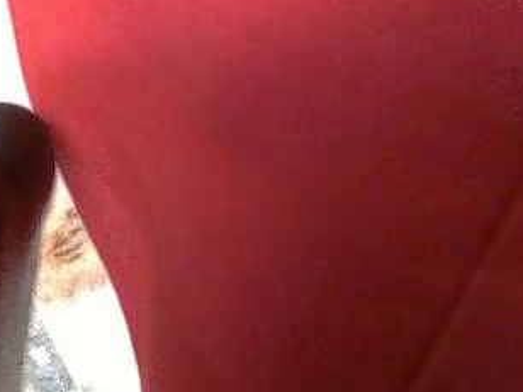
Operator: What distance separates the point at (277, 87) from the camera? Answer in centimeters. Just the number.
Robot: 6.2
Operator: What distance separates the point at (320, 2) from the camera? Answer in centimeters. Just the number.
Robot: 6.0
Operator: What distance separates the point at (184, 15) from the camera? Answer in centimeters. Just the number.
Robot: 6.5
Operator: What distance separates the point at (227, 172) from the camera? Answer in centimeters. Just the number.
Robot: 6.6
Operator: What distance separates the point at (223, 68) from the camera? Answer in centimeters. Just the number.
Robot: 6.3
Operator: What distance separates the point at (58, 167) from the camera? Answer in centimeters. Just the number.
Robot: 10.0
